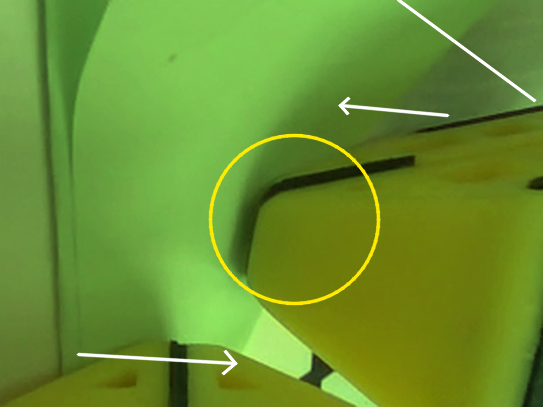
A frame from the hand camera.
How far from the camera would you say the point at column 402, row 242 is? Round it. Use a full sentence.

The distance from the camera to the point at column 402, row 242 is 0.09 m.

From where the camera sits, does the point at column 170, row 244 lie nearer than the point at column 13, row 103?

No

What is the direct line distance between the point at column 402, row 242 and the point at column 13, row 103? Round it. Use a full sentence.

Between the point at column 402, row 242 and the point at column 13, row 103, the distance is 0.05 m.

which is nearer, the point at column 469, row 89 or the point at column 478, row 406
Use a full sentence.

Weighing the point at column 469, row 89 against the point at column 478, row 406 for camera distance, the nearer is the point at column 478, row 406.

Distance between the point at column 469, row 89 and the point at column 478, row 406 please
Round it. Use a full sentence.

The segment joining the point at column 469, row 89 and the point at column 478, row 406 has a length of 0.09 m.

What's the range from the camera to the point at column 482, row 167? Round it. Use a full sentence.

The point at column 482, row 167 has a depth from the camera of 0.10 m.

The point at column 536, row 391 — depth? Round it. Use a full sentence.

The point at column 536, row 391 appears at a camera distance of 0.08 m.

